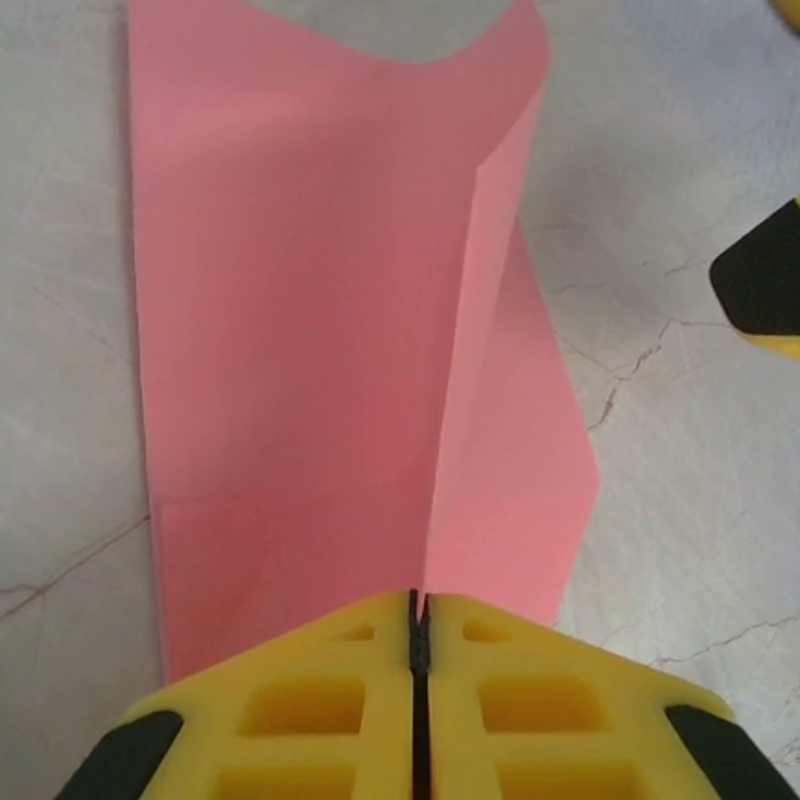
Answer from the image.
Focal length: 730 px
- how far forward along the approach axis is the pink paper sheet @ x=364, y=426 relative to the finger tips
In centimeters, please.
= 4.7
